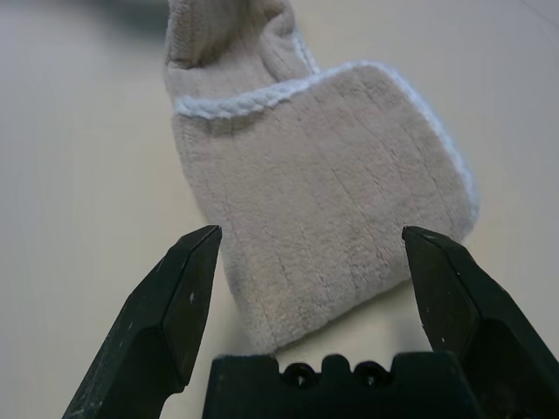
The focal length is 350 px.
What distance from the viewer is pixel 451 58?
0.314 meters

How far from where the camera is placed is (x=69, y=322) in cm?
13.9

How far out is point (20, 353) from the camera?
0.130 metres

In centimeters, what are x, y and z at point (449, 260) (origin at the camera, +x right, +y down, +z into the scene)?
(4.6, 1.4, 9.1)

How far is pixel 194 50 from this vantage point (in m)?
0.239

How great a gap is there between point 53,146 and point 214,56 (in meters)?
0.124

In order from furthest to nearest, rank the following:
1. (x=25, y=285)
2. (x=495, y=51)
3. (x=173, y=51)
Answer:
(x=495, y=51) > (x=173, y=51) > (x=25, y=285)

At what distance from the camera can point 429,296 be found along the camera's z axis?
100 mm

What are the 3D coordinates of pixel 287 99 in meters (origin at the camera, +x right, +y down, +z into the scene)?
(0.007, -0.062, 0.200)

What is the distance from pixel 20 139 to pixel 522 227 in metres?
0.295

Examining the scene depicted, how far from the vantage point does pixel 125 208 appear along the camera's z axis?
17.2 centimetres

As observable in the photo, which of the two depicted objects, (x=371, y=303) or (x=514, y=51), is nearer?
(x=371, y=303)

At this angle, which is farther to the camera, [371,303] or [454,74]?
[454,74]

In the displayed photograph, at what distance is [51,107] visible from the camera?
20.1 centimetres

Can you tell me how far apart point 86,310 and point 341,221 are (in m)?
0.120

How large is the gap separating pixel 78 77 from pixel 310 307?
20.1 centimetres

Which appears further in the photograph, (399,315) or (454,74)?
(454,74)

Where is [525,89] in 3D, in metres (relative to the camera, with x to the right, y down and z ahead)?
(0.223, -0.104, 0.305)

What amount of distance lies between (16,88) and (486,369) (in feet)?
0.858

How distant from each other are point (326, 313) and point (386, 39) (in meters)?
0.266

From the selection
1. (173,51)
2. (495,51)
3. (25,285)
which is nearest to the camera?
(25,285)

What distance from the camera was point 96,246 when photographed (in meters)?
0.158

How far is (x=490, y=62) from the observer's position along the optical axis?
32.2 centimetres
